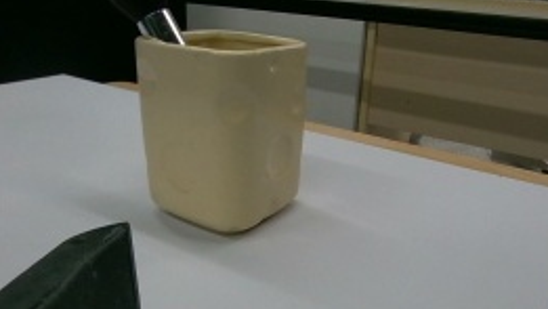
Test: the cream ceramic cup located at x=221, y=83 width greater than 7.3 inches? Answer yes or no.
No.
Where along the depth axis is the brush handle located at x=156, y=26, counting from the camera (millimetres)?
Approximately 251 millimetres.
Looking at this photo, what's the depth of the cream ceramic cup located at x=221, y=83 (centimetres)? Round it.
Approximately 23 centimetres.
